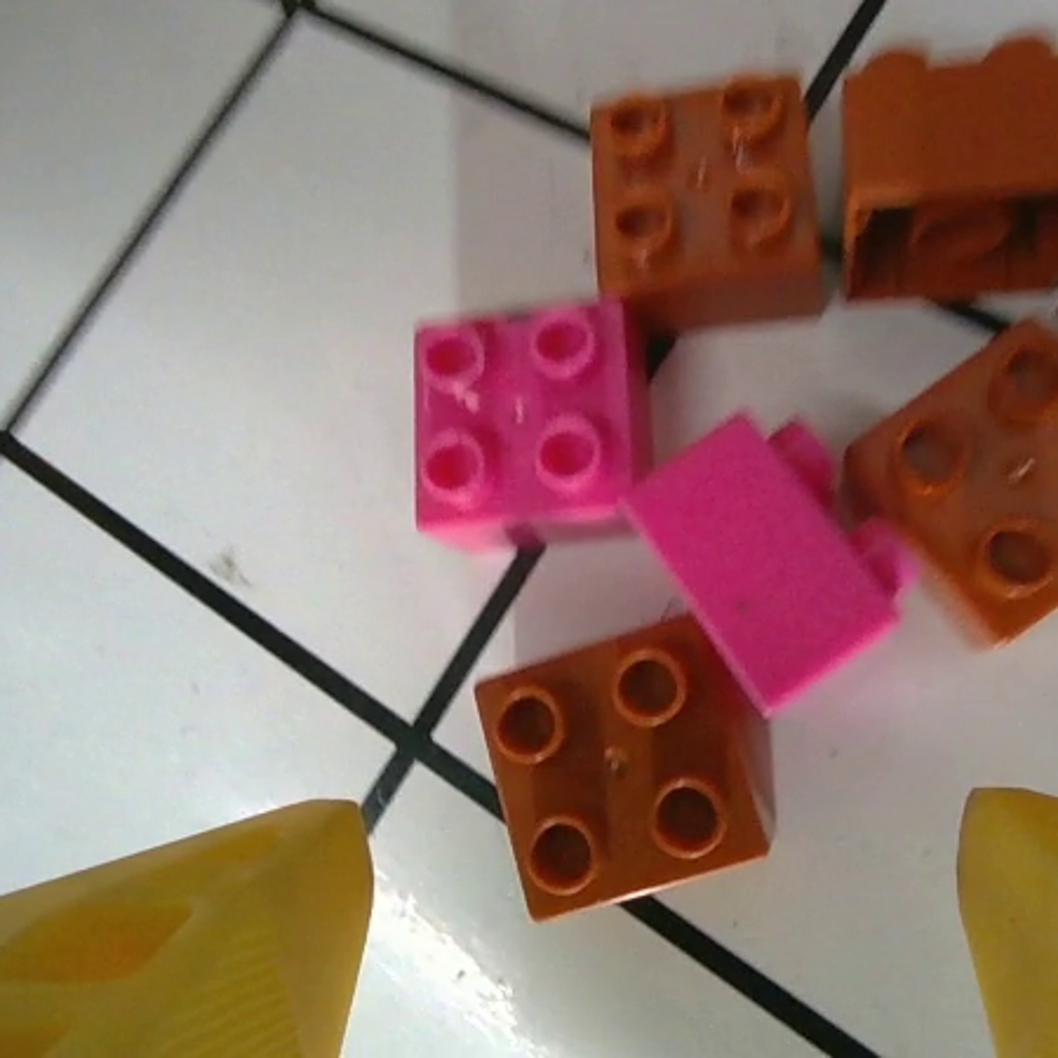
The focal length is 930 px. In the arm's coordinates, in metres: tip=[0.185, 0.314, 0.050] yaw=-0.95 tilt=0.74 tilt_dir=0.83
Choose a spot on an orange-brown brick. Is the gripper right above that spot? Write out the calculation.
Orange-brown brick: at (621, 765)
Going straight down, the gripper lands at: (688, 830)
Offset right in the picture ≈ -0.008 m
Offset up in the picture ≈ 0.007 m
Picture right, in the arm's axes = (cos(yaw), sin(yaw)) = (cos(-0.95), sin(-0.95)) = (0.582, -0.813)
Picture up, in the arm's axes = (-sin(yaw), cos(yaw)) = (0.813, 0.582)
Move = offset right · picture right + offset up · picture up = -0.008 · (0.582, -0.813) + 0.007 · (0.813, 0.582) = (0.001, 0.011) m
Goal = tip + move = (0.185, 0.314) + (0.001, 0.011) = (0.186, 0.325) m
Length of the move = √(0.001² + 0.011²) = 0.011 m
Lined up (within 0.02 m)? 0.011 < 0.02, so yes
